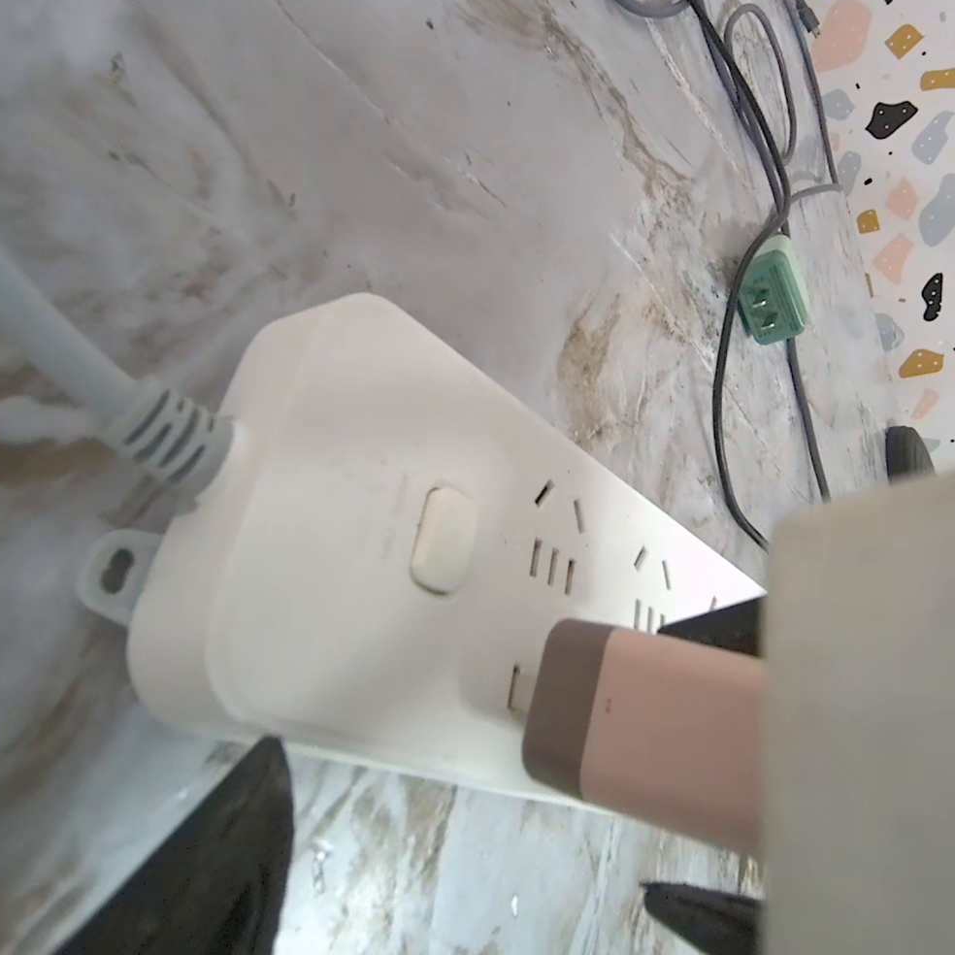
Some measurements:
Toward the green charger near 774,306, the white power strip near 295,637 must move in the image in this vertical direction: up.
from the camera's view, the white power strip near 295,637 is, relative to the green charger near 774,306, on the left.
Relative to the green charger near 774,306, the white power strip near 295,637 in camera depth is closer.
